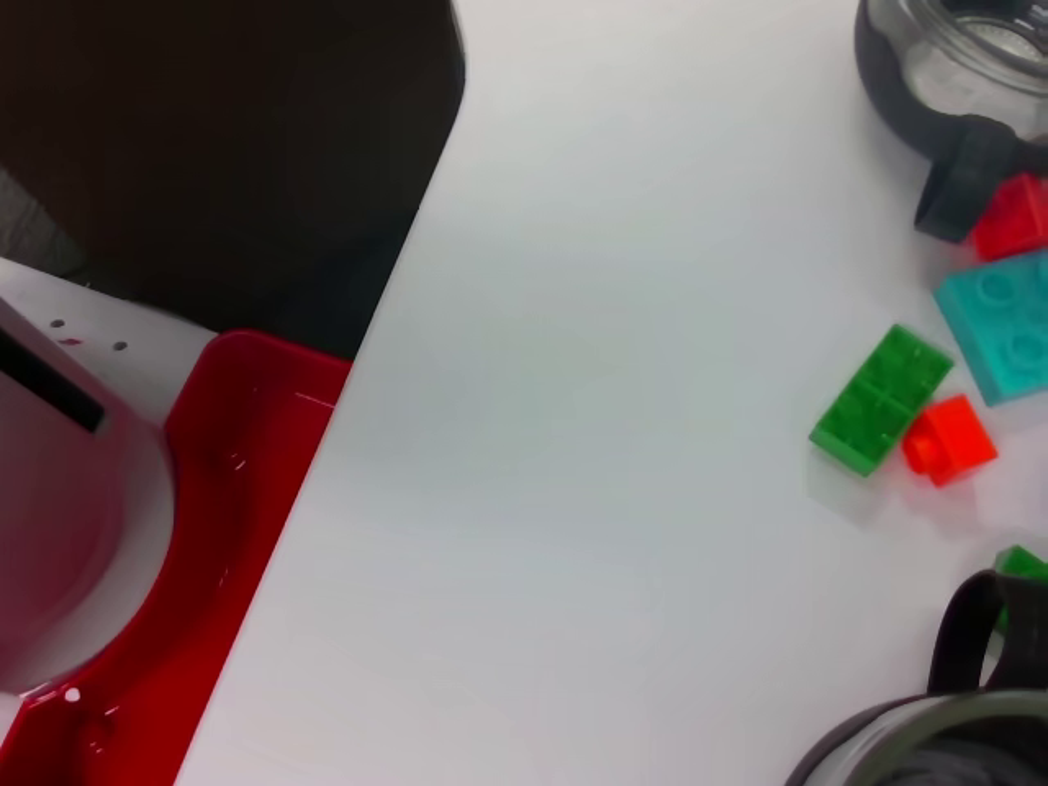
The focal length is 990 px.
Q: I want to know how far the green block at (883,398) is from the camera.
(A) 9 inches
(B) 5 inches
A: A
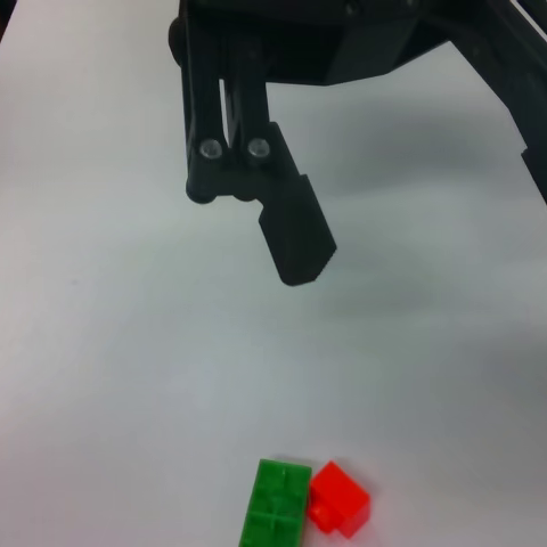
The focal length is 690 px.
Q: I want to know how far the red block at (337,499) is from the camera.
(A) 13 inches
(B) 8 inches
A: B
